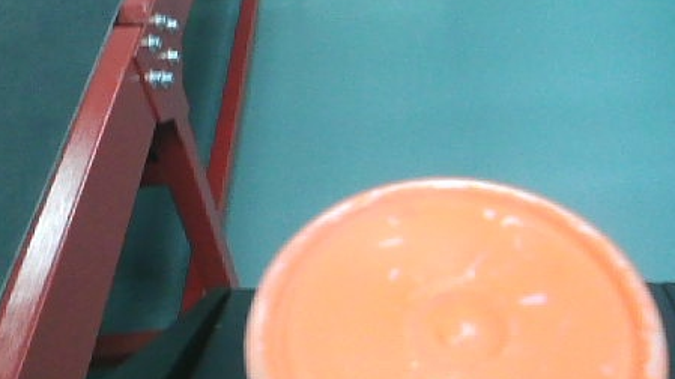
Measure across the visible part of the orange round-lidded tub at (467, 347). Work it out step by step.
Real size ≈ 4.8 cm
Endpoints: (245, 347), (666, 347)
Apparent size = 666 − 245 = 421 px
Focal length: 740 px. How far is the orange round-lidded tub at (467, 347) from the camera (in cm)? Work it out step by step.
Depth = focal length × real size / apparent size = 740 × 4.8 / 421 = 8.4 cm
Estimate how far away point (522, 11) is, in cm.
214.2
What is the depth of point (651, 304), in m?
0.091
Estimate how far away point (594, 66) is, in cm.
193.6
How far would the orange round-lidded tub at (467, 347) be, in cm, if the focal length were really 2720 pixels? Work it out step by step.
Depth = focal length × real size / apparent size = 2720 × 4.8 / 421 = 31.0 cm
